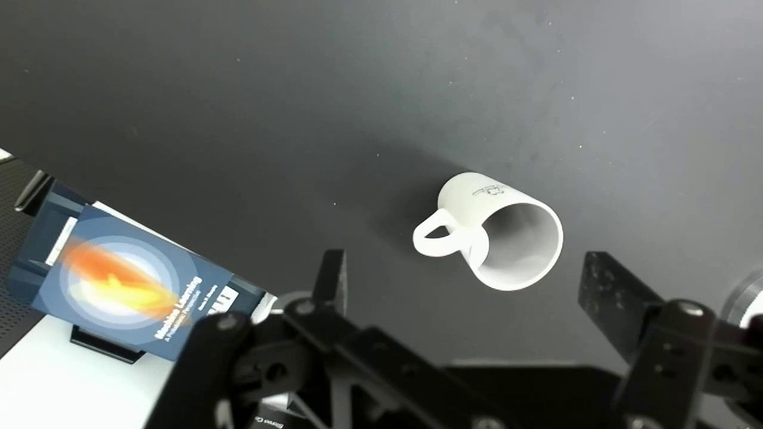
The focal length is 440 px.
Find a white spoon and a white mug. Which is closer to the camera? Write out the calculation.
White spoon: at (481, 245), depth ≈ 36.9 cm
White mug: at (515, 235), depth ≈ 44.6 cm
Comparison: 36.9 < 44.6
Answer: white spoon
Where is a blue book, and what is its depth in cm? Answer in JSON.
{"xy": [119, 286], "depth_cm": 69.9}
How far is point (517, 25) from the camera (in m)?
0.437
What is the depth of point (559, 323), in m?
0.572
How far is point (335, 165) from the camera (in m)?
0.454
